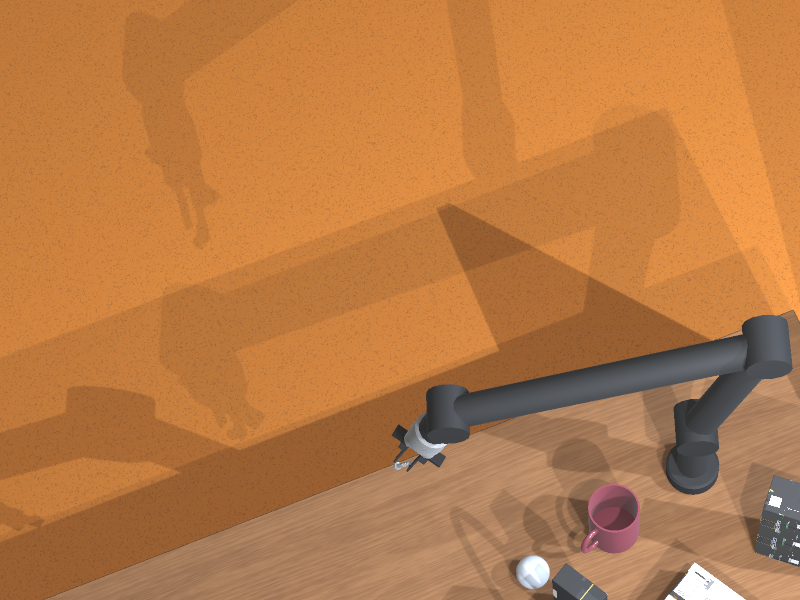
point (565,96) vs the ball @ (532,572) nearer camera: the ball @ (532,572)
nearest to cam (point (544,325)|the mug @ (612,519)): the mug @ (612,519)
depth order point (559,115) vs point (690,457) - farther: point (559,115)
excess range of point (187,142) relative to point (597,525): 1.26 metres
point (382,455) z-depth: 4.14 metres
